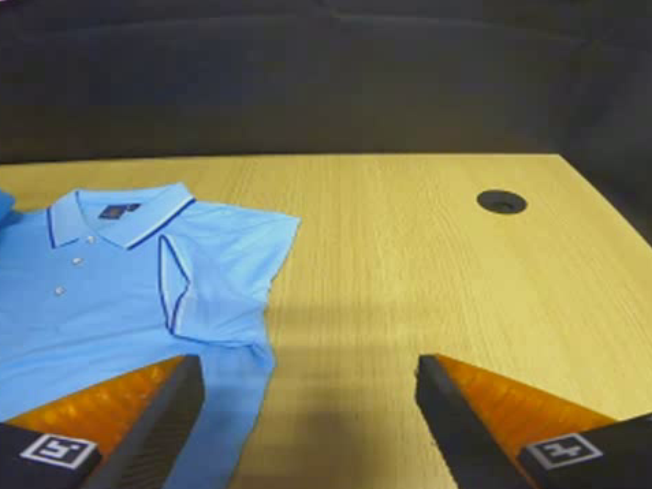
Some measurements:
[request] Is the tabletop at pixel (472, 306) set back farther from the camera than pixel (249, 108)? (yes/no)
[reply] no
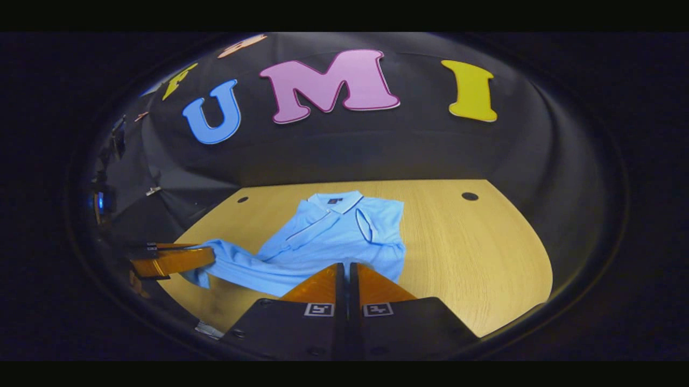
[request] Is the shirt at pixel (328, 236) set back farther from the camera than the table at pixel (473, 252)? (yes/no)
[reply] yes
